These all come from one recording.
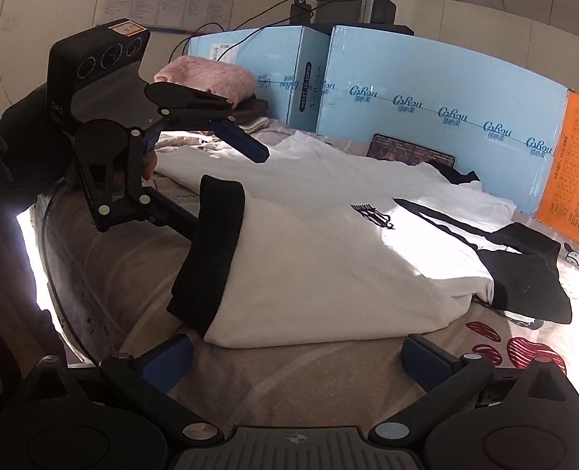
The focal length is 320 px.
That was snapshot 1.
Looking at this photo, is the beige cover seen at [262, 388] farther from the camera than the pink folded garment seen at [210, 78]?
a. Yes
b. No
b
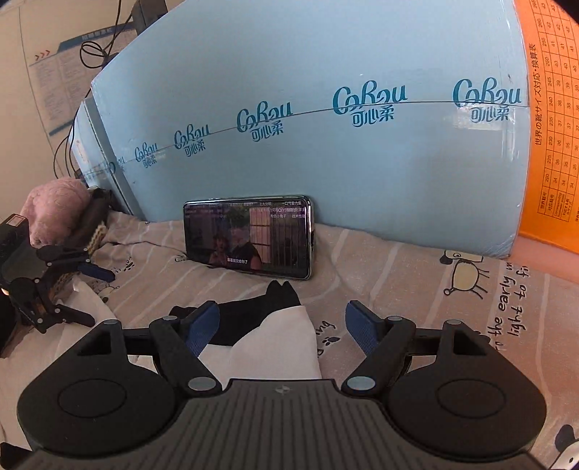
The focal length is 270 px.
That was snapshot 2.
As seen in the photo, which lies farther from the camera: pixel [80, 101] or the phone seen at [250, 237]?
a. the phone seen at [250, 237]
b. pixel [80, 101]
b
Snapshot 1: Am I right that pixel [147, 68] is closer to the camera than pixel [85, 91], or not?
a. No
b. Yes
a
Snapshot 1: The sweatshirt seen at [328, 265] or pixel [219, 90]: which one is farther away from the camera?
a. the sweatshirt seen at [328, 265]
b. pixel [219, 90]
b
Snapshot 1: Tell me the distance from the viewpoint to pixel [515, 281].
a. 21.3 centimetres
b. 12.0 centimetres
a
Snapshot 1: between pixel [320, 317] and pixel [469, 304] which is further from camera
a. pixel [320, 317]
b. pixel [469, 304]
b
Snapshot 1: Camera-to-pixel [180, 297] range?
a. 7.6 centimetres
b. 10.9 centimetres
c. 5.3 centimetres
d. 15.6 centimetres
d
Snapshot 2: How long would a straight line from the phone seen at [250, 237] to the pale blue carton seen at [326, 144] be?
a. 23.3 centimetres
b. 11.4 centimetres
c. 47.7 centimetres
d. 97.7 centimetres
b
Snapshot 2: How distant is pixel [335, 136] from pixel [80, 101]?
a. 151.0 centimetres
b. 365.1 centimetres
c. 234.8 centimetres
c
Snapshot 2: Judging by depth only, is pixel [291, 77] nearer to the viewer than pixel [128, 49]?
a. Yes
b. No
a
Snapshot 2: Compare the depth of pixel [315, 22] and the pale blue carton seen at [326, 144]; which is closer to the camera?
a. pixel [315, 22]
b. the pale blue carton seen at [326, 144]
a
